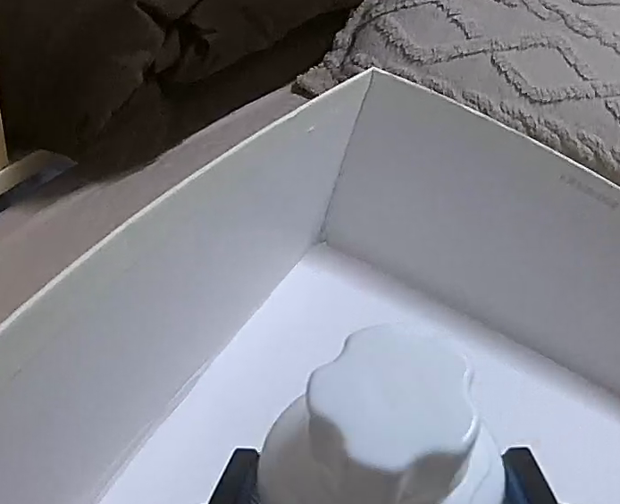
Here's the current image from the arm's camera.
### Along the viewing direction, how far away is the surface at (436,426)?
0.080 m.

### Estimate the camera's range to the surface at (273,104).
0.572 m.

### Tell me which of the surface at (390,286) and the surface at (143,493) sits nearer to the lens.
The surface at (143,493).

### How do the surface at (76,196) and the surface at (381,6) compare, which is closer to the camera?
The surface at (76,196).

